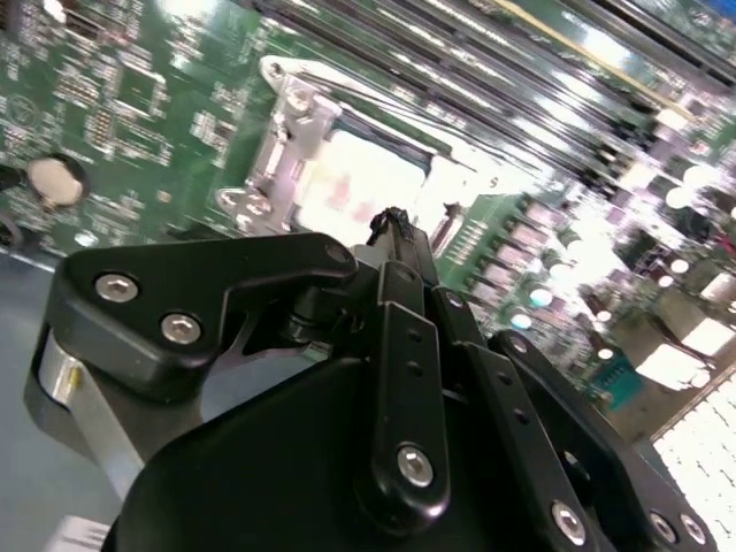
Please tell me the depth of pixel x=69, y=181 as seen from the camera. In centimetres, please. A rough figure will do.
The depth is 18 centimetres.

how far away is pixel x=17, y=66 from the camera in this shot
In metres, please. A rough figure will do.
0.17 metres or so.

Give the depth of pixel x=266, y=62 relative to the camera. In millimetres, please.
Approximately 165 millimetres.

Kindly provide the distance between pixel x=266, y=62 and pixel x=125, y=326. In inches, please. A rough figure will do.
Looks like 5 inches.

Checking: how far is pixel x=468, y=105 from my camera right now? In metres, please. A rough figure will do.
Around 0.17 metres.

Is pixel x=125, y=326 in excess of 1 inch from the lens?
yes

